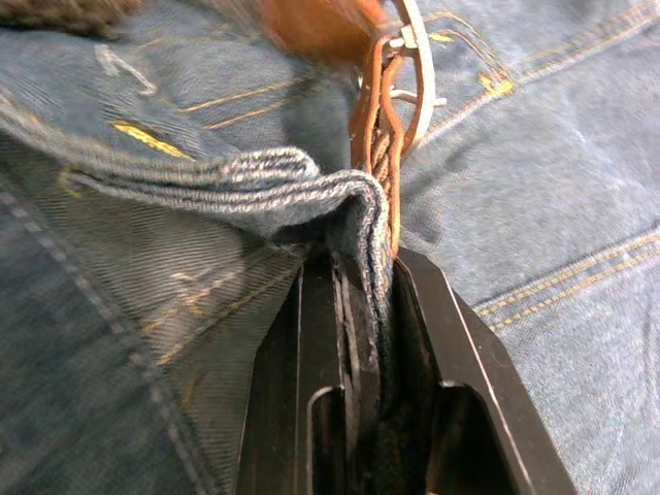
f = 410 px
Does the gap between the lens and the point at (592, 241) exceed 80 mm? Yes
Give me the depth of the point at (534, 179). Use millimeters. 150 mm
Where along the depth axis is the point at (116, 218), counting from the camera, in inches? 4 in
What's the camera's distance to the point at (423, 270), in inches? 3 in
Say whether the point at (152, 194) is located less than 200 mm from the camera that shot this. Yes
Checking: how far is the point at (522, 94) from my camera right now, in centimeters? 17 cm
